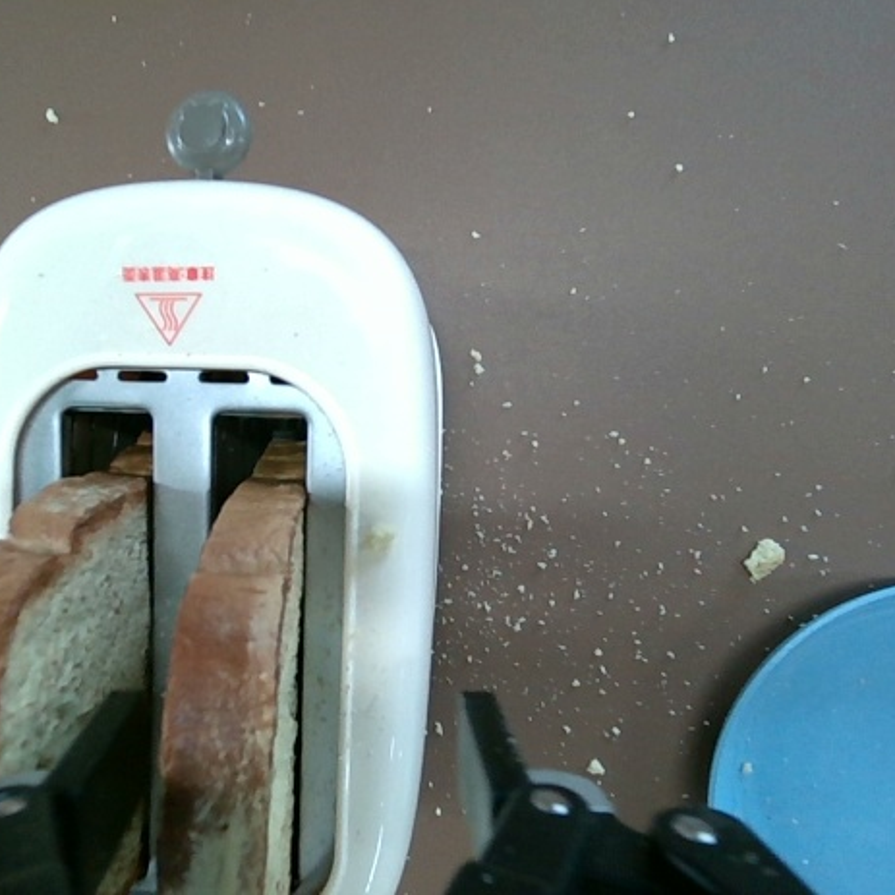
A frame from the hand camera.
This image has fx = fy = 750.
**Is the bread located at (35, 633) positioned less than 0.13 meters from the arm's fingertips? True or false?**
true

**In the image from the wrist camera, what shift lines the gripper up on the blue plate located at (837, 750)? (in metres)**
right: 0.23 / down: 0.09

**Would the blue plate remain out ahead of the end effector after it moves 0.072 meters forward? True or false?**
true

